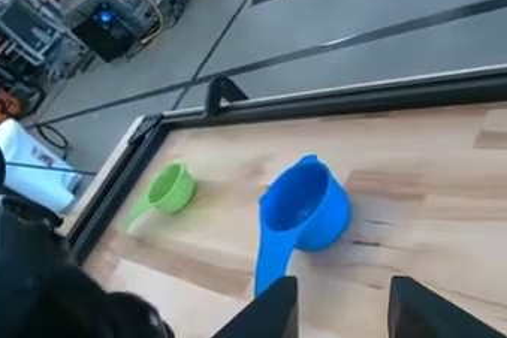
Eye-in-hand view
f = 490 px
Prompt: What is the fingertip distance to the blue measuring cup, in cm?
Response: 29.3 cm

